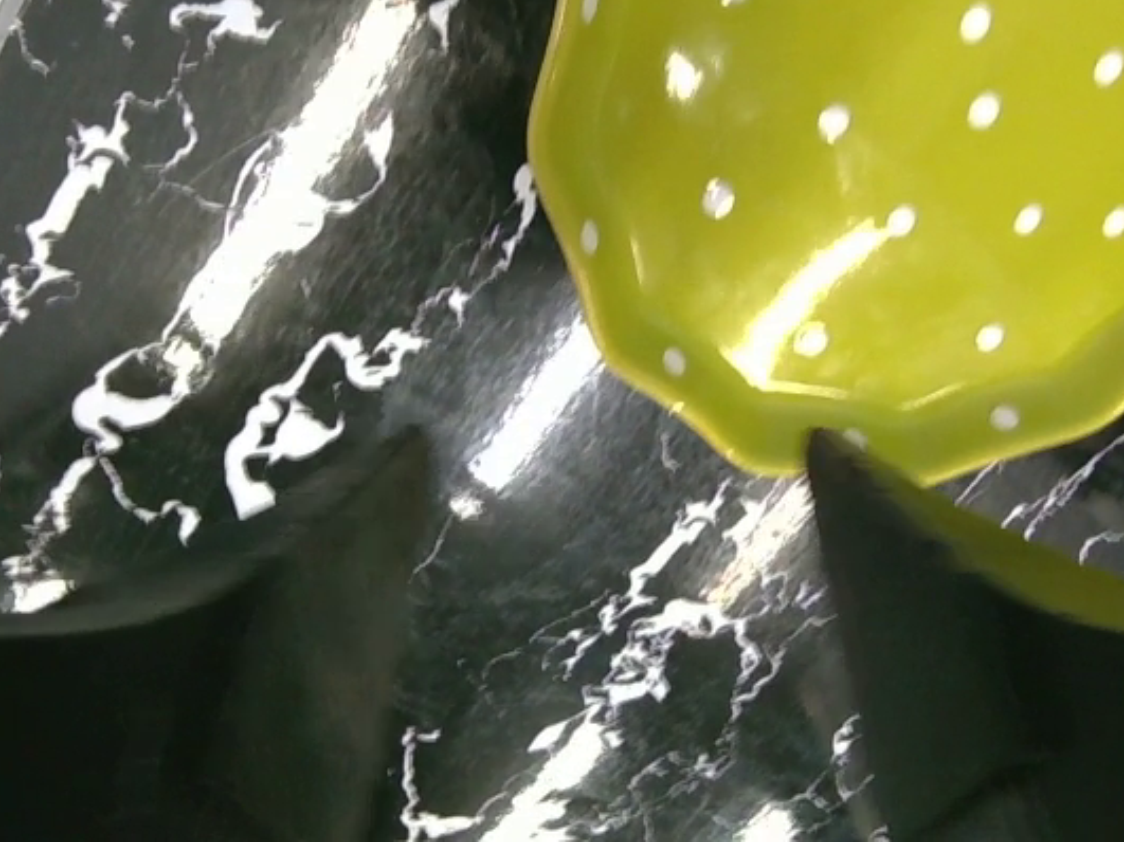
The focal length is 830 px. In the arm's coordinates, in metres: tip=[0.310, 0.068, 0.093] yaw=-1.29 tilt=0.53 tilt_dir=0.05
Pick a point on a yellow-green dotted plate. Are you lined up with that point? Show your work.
Yellow-green dotted plate: at (919, 134)
Going straight down, the gripper lands at: (598, 354)
Error right in the image: about 0.077 m
Error up in the image: about 0.050 m
Image right, in the arm's axes = (cos(yaw), sin(yaw)) = (cos(-1.29), sin(-1.29)) = (0.277, -0.961)
Image up, in the arm's axes = (-sin(yaw), cos(yaw)) = (0.961, 0.277)
Move = error right * image right + error up * image up = 0.077 * (0.277, -0.961) + 0.050 * (0.961, 0.277) = (0.069, -0.060) m
Goal = tip + move = (0.310, 0.068) + (0.069, -0.060) = (0.379, 0.008) m
Length of the move = sqrt(0.069^2 + (-0.060)^2) = 0.091 m
Lined up (within 0.02 m)? 0.091 >= 0.02, so no
